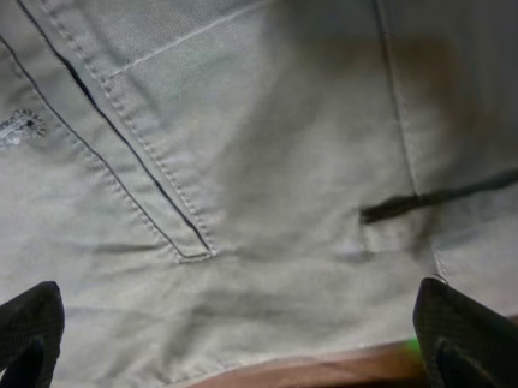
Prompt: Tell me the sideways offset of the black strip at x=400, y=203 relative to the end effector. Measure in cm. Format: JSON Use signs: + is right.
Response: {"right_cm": 4.8}

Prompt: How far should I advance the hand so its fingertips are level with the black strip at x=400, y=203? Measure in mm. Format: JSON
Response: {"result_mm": 28}

